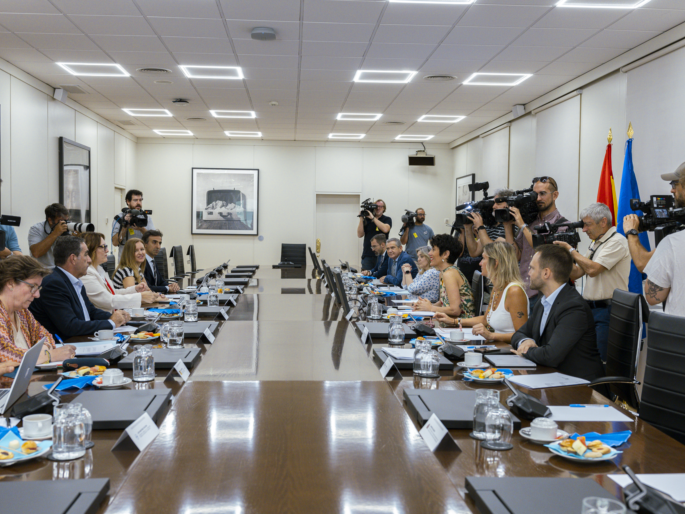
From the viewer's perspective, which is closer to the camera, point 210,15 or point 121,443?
point 121,443

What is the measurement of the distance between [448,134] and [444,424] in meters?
9.61

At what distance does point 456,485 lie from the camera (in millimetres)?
1281

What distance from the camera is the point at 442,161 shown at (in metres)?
12.1

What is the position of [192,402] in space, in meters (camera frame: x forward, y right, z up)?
(1.82, -0.47, -0.46)

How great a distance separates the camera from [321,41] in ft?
17.5

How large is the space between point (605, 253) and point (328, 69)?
3.61 metres

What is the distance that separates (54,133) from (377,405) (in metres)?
7.16

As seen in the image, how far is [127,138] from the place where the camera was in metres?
11.0

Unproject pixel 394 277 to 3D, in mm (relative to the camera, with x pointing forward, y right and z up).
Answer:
(6362, 572, -225)

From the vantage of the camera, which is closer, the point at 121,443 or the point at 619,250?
the point at 121,443

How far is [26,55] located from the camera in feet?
19.4

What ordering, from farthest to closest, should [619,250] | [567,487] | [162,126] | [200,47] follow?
1. [162,126]
2. [200,47]
3. [619,250]
4. [567,487]

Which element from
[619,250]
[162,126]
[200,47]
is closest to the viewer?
[619,250]

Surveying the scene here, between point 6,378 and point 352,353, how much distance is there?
4.49 feet

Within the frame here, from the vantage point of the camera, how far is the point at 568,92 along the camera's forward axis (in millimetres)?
6851

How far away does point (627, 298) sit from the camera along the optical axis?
274cm

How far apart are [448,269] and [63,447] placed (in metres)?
3.26

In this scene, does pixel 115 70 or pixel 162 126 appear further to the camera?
pixel 162 126

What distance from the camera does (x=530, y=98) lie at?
303 inches

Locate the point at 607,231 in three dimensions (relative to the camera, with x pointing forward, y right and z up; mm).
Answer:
(4151, 1880, 178)

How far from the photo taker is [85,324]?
3.20 m

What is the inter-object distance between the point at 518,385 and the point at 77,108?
8.03 m
